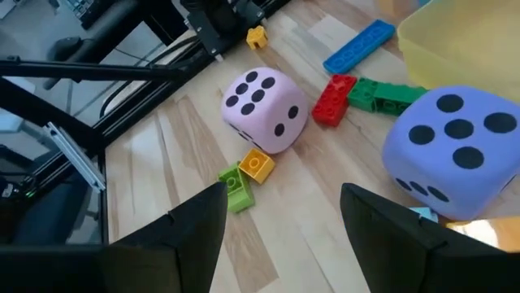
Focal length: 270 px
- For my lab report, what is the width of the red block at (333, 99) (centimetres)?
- 3.6cm
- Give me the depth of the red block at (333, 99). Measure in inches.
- 12.7in
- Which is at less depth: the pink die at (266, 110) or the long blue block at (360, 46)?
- the pink die
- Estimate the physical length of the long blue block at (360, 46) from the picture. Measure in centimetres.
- 10.2cm
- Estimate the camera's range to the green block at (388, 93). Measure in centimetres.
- 28.1cm
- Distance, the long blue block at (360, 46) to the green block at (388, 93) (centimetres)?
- 10.9cm
